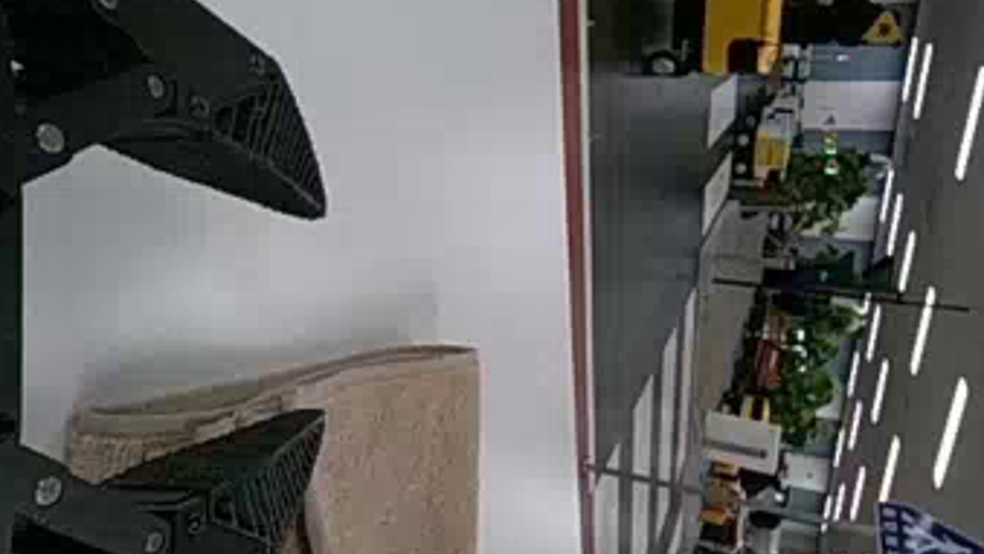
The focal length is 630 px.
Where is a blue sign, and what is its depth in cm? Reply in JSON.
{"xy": [927, 552], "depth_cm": 283.7}
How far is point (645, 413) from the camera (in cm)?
505.9
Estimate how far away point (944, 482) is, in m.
6.38
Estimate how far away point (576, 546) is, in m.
0.77
